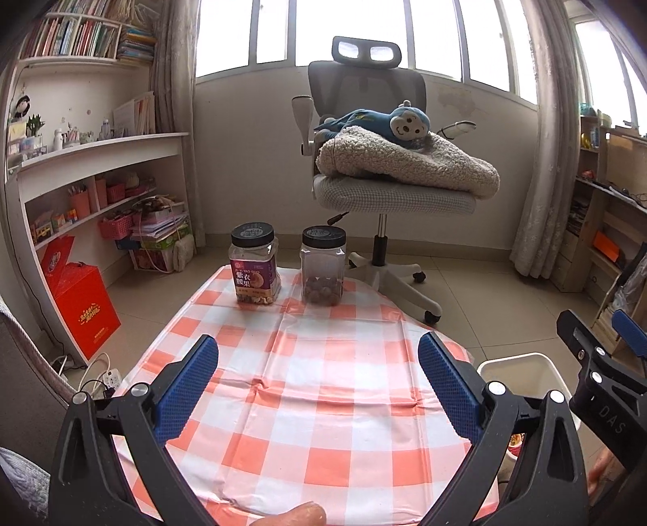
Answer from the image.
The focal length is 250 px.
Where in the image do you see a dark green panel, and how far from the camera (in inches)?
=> Dark green panel not found.
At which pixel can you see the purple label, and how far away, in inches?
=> x=255, y=269, 20.1 inches
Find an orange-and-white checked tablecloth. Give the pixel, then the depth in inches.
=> x=316, y=405, 13.1 inches
